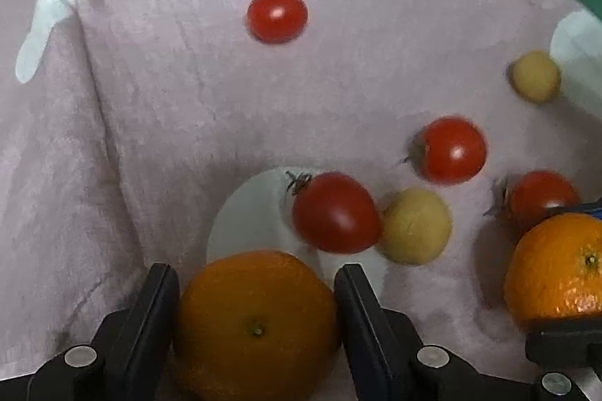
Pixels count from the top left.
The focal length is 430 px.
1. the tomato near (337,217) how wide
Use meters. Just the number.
0.030
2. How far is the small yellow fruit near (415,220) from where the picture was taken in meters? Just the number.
0.138
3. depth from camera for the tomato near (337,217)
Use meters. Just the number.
0.140
